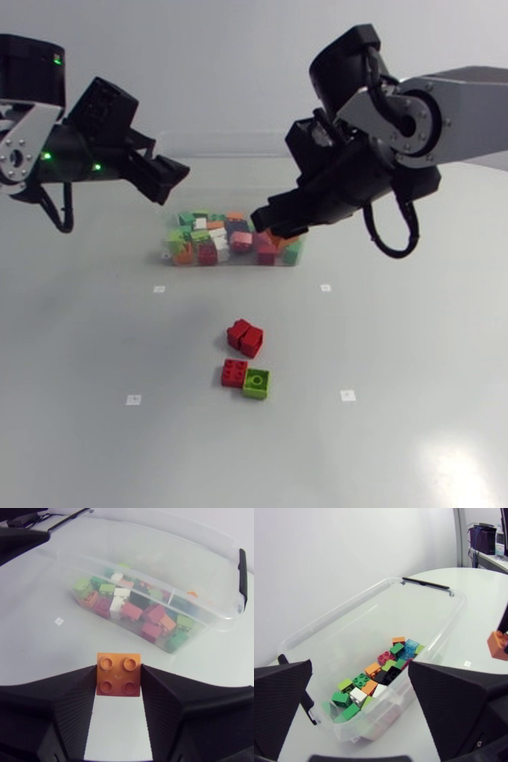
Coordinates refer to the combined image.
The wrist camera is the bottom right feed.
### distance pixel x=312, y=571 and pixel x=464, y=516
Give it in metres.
0.842

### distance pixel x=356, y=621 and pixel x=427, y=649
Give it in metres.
0.175

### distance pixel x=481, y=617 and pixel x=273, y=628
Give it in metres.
0.676

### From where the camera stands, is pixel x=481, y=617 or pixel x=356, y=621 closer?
pixel x=356, y=621

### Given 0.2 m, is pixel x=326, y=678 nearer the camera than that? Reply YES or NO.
NO

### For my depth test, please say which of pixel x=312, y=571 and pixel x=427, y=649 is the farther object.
pixel x=312, y=571

